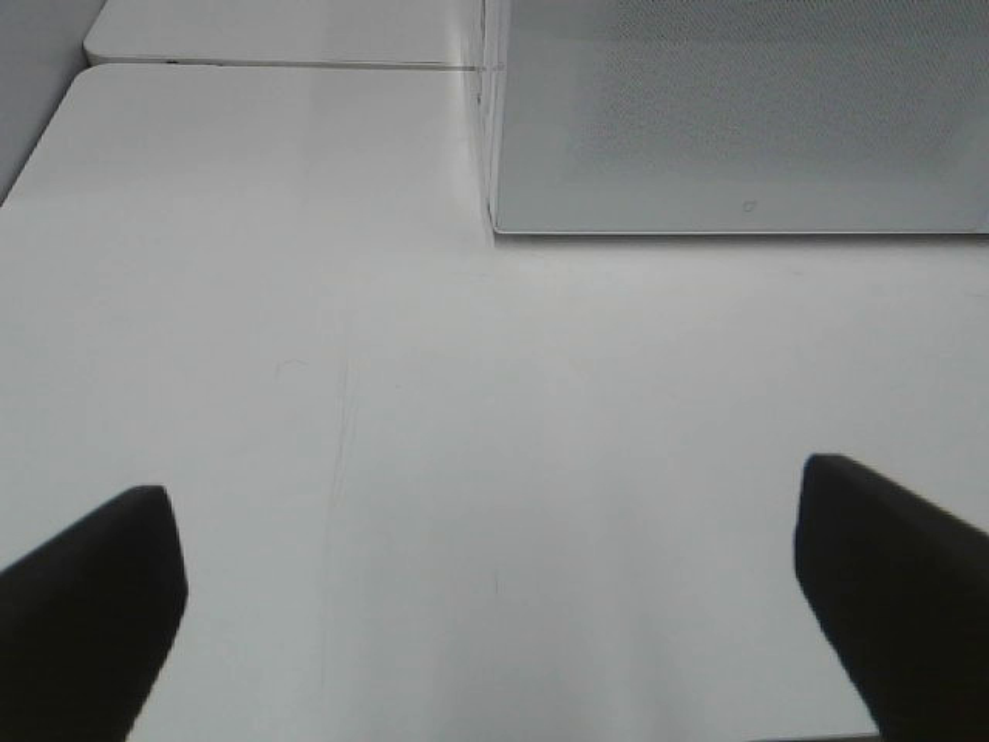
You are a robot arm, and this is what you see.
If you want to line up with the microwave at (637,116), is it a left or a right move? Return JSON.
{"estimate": "right"}
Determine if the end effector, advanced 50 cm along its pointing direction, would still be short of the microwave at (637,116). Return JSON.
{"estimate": false}
